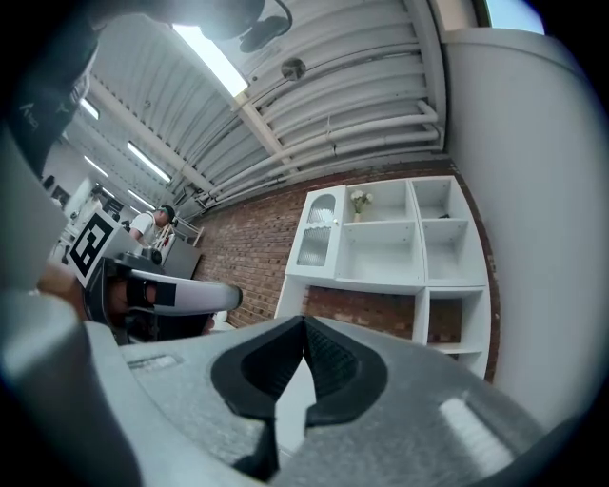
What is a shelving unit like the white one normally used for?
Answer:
It is used for storing and displaying things.
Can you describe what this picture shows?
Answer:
A fisheye view past a gripper shows a room with a white shelving unit against a brick wall, a ribbed white ceiling with pipes, and a person in a cap off to the left.
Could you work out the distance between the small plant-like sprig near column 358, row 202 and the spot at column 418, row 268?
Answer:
about 54.9cm
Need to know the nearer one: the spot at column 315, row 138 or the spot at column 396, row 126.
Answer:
the spot at column 396, row 126
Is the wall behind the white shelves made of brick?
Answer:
Yes, it's brick.
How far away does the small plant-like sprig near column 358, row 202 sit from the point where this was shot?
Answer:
about 91.4cm
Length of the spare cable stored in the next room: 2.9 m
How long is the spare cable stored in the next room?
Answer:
The spare cable is 2.9 m long.
